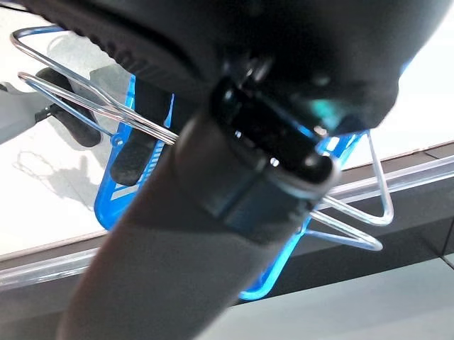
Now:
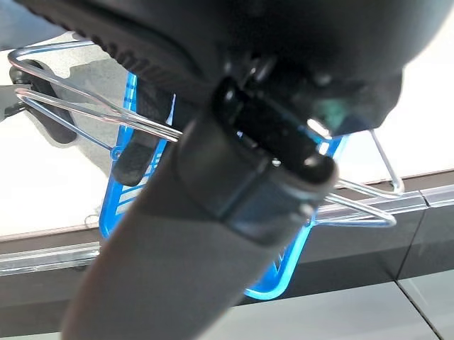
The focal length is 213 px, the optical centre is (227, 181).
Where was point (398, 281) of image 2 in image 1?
[444, 257]
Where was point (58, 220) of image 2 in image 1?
[89, 225]
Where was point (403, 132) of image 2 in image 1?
[431, 96]
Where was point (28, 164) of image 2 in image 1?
[57, 172]
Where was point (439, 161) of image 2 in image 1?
out of view
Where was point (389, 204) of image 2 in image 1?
[427, 172]
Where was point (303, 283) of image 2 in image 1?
[341, 268]
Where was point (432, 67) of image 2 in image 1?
out of view
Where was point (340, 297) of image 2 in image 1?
[383, 280]
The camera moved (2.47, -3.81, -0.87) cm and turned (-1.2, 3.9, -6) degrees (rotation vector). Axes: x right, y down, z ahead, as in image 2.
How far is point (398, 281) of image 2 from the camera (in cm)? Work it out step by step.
Match in image 1: (444, 257)
Lens distortion: too large to triangulate
Depth by eye ≈ 59.9 cm
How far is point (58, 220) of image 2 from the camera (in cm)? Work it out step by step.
Match in image 1: (89, 225)
Lens distortion: small
With the camera's turn undone = (89, 225) rotated by (1.2, -3.9, 6) degrees = (64, 206)
Shift in y = 206 − 220 = -14 px
Pixels from centre = 206 − 181 = 25 px
Depth = (focal length × move down − pixels from centre × move ahead) ÷ shift = (213 × (-3.81) − 25 × (-0.87)) ÷ (-14) = (-811.53 − (-21.75)) ÷ (-14) = -789.78 ÷ (-14) = 56.4 cm
